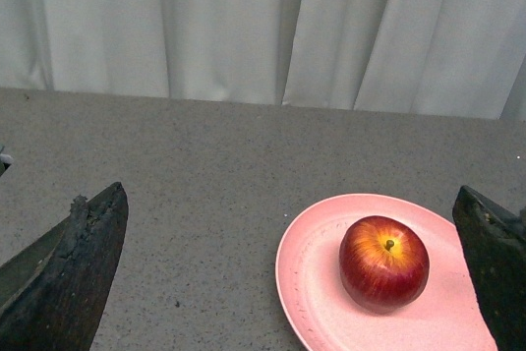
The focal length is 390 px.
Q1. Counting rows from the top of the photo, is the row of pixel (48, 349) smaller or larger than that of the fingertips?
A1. larger

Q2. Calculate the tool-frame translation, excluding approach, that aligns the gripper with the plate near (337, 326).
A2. right: 69 mm, then down: 269 mm

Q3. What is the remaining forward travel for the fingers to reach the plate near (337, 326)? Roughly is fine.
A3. 137 mm

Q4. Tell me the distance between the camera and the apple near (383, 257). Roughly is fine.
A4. 339 mm

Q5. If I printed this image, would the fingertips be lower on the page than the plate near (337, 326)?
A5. no

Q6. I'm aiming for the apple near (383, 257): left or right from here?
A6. right

